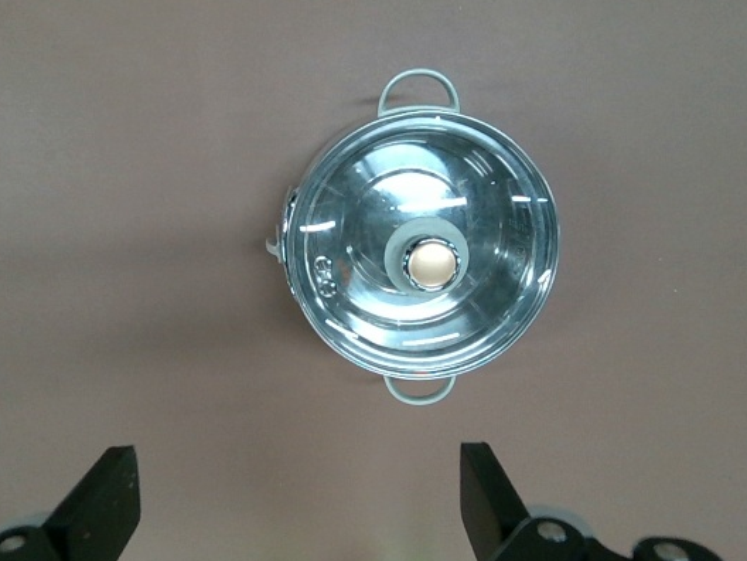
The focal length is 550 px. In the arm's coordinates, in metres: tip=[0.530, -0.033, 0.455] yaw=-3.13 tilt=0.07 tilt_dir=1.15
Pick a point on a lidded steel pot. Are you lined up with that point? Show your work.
Lidded steel pot: at (419, 257)
Spot straight below the gripper: (333, 242)
Gap right in the picture ≈ 0.071 m
Gap up in the picture ≈ 0.008 m, ignoring height (the point only appears below the landing spot because of the viewpoint)
Picture right, in the arm's axes = (cos(yaw), sin(yaw)) = (cos(-3.13), sin(-3.13)) = (-1.000, -0.012)
Picture up, in the arm's axes = (-sin(yaw), cos(yaw)) = (0.012, -1.000)
Move = gap right × picture right + gap up × picture up = 0.071 × (-1.000, -0.012) + 0.008 × (0.012, -1.000) = (-0.071, -0.009) m
Goal = tip + move = (0.530, -0.033) + (-0.071, -0.009) = (0.459, -0.042) m
Length of the move = √((-0.071)² + (-0.009)²) = 0.072 m
Lined up (within 0.02 m)? 0.072 ≥ 0.02, so no
